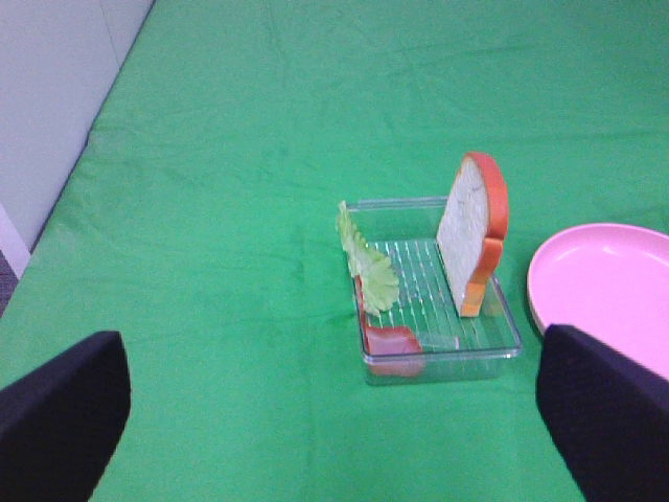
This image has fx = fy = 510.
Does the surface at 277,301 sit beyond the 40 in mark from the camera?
Nope
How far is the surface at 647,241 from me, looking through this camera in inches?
21.4
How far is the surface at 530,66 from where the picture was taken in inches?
34.6
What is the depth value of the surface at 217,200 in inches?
24.5
